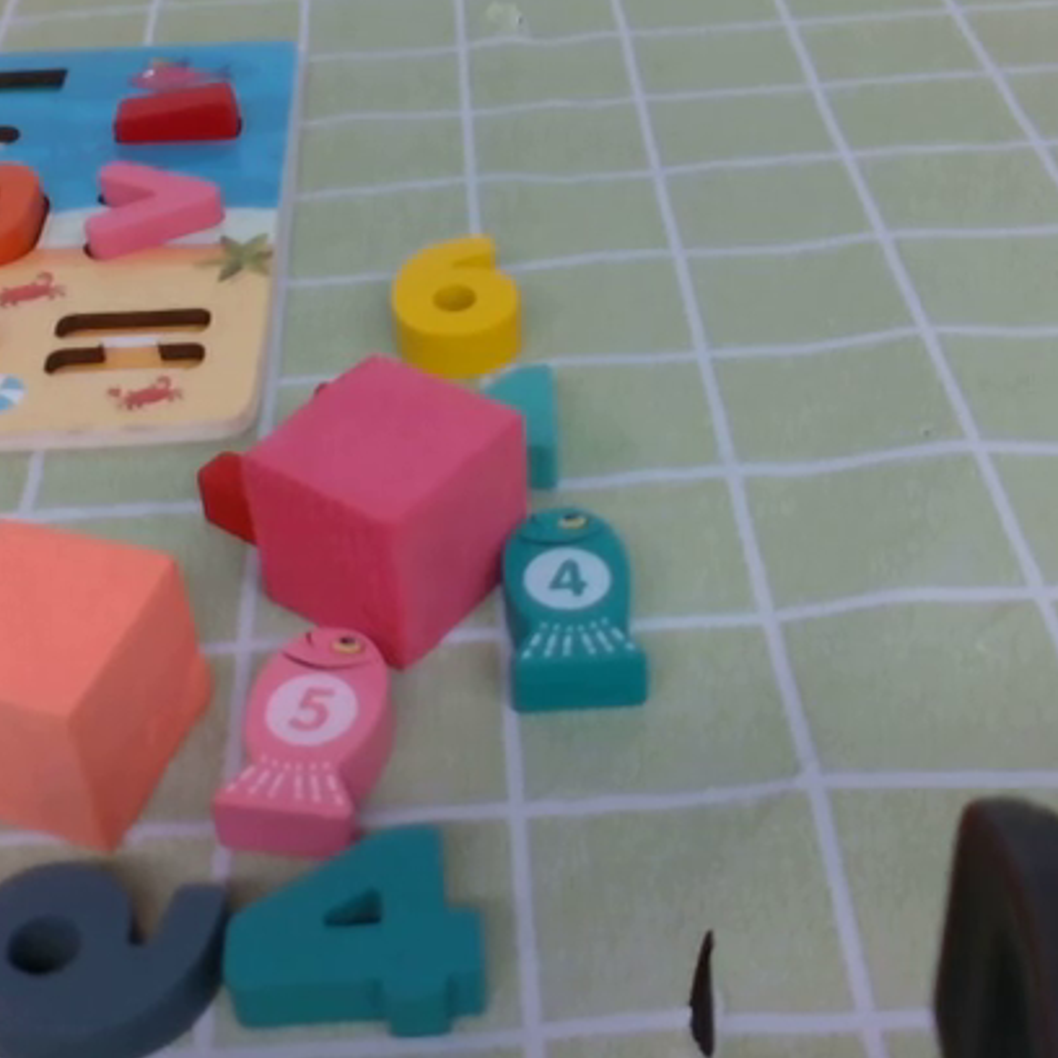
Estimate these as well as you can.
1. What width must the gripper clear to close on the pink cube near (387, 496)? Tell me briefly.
1.9in wide.
